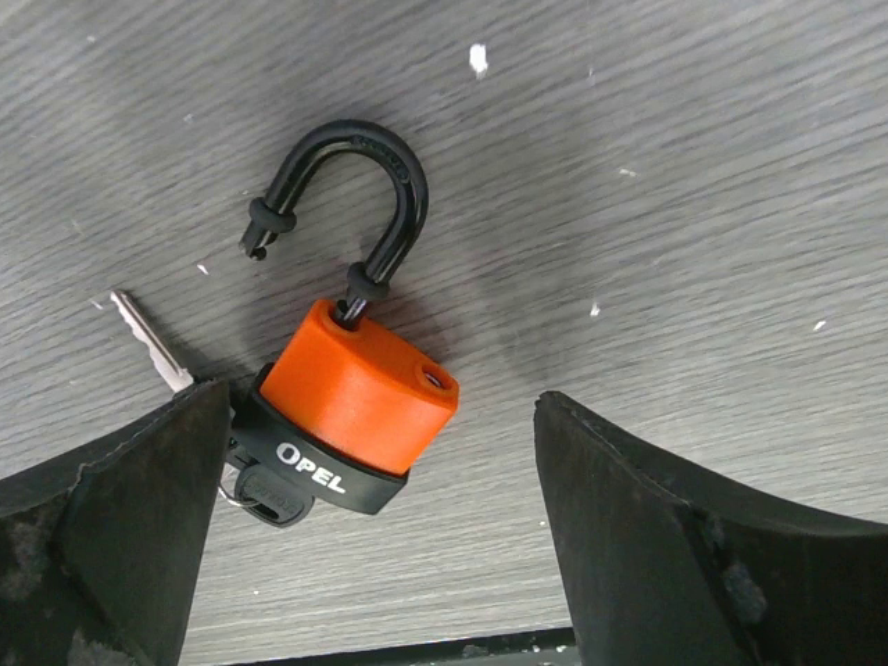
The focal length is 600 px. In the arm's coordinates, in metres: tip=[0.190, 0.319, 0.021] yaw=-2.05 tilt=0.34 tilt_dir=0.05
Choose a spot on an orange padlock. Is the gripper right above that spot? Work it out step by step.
Orange padlock: pixel (360, 396)
Where the gripper would land: (376, 402)
Offset right in the image ≈ -0.002 m
Offset up in the image ≈ 0.008 m
Image right, in the arm's axes = (cos(yaw), sin(yaw)) = (cos(-2.05), sin(-2.05)) = (-0.461, -0.887)
Image up, in the arm's axes = (-sin(yaw), cos(yaw)) = (0.887, -0.461)
Move = offset right × image right + offset up × image up = -0.002 × (-0.461, -0.887) + 0.008 × (0.887, -0.461) = (0.008, -0.002) m
New position = tip + move = (0.190, 0.319) + (0.008, -0.002) = (0.198, 0.317) m
Length of the move = √(0.008² + (-0.002)²) = 0.008 m
Lined up (within 0.02 m)? 0.008 < 0.02, so yes
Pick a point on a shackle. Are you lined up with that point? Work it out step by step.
Shackle: pixel (412, 190)
Where the gripper would land: (376, 402)
Offset right in the image ≈ 0.006 m
Offset up in the image ≈ 0.053 m
Image right, in the arm's axes = (cos(yaw), sin(yaw)) = (cos(-2.05), sin(-2.05)) = (-0.461, -0.887)
Image up, in the arm's axes = (-sin(yaw), cos(yaw)) = (0.887, -0.461)
Move = offset right × image right + offset up × image up = 0.006 × (-0.461, -0.887) + 0.053 × (0.887, -0.461) = (0.044, -0.030) m
New position = tip + move = (0.190, 0.319) + (0.044, -0.030) = (0.234, 0.289) m
Length of the move = √(0.044² + (-0.030)²) = 0.053 m
Lined up (within 0.02 m)? 0.053 ≥ 0.02, so no
